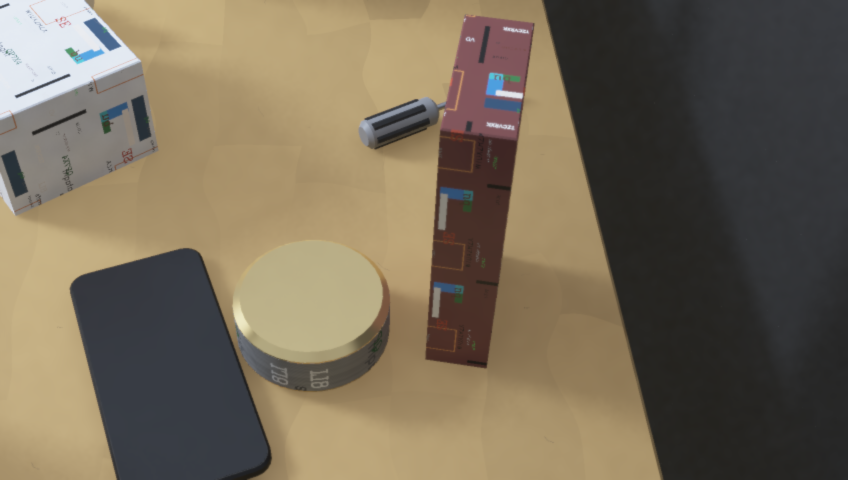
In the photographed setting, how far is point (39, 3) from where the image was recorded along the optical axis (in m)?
0.696

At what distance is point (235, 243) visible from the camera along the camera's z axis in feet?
2.197

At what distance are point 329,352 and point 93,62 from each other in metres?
0.235

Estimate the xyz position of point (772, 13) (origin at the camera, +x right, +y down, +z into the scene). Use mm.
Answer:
(214, -139, 685)

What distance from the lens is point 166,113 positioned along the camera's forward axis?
0.744m

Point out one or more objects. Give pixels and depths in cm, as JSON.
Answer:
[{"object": "phone", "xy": [167, 372], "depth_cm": 59.6}, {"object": "screwdriver", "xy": [399, 122], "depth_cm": 72.0}]

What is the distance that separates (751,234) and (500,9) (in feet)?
0.827

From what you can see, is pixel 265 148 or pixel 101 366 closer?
pixel 101 366

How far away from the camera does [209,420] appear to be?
0.578 m

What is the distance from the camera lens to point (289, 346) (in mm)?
578

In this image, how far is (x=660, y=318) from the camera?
0.944m

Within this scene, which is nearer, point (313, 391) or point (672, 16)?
point (313, 391)

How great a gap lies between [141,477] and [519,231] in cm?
26.8

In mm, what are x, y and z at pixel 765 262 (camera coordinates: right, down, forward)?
(218, 14, 710)

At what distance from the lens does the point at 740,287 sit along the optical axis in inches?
29.74

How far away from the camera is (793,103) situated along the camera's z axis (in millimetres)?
659

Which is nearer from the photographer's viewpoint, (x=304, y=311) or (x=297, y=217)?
(x=304, y=311)

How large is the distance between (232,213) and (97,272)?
90mm
